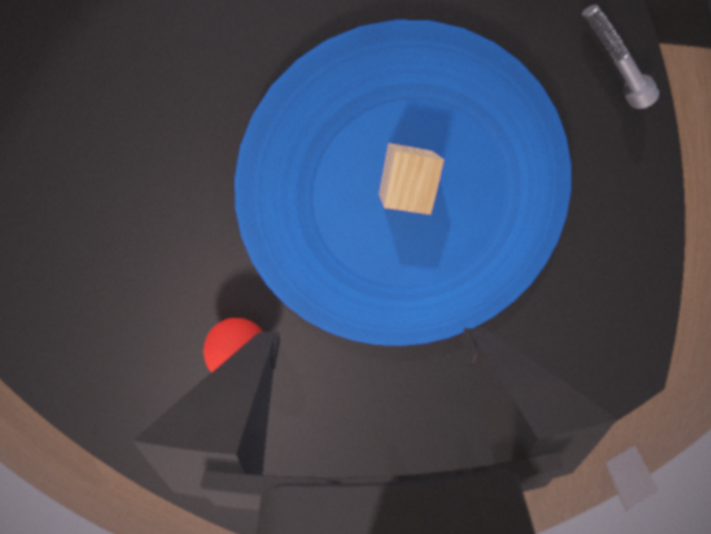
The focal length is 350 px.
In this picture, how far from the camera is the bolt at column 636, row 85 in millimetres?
Approximately 187 millimetres.
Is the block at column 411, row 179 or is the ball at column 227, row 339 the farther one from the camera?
It would be the ball.
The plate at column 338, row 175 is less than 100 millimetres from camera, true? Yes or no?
no
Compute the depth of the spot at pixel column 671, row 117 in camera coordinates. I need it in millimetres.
Somewhere near 216 millimetres.
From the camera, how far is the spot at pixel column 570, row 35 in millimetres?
The camera is 189 millimetres from the spot at pixel column 570, row 35.
